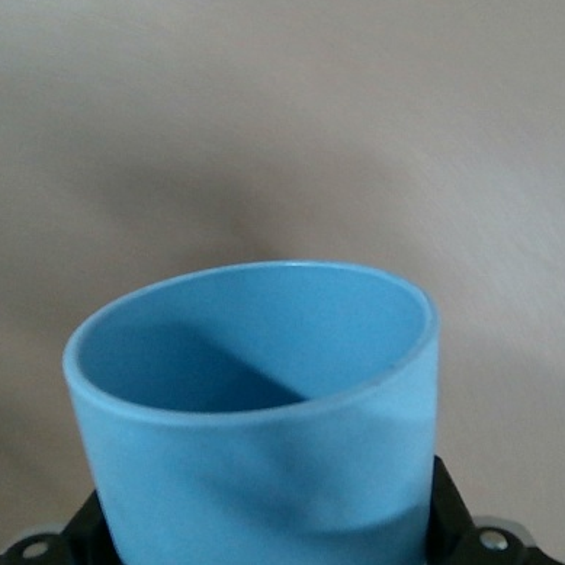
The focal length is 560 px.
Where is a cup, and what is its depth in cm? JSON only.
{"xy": [201, 464], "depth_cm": 9.1}
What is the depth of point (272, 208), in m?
0.241
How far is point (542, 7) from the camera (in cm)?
22.3
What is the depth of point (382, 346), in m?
0.149
